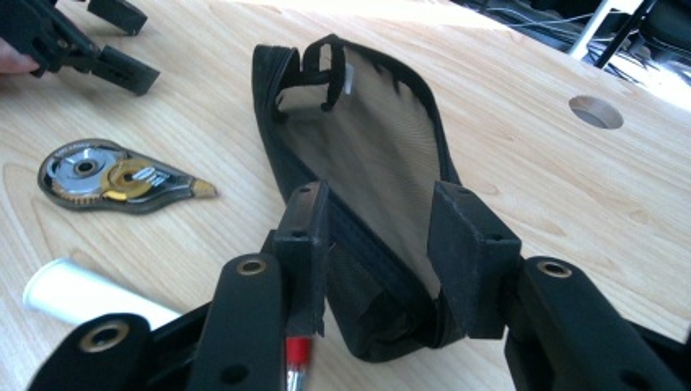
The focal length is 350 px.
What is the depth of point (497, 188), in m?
0.26
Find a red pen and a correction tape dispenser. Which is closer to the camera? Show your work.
Red pen: pixel (297, 359), depth ≈ 16.7 cm
Correction tape dispenser: pixel (114, 178), depth ≈ 21.3 cm
Comparison: 16.7 < 21.3
Closer to the camera: red pen
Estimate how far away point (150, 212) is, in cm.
21.6
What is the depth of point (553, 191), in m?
0.26
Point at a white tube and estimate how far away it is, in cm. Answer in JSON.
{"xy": [82, 294], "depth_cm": 16.2}
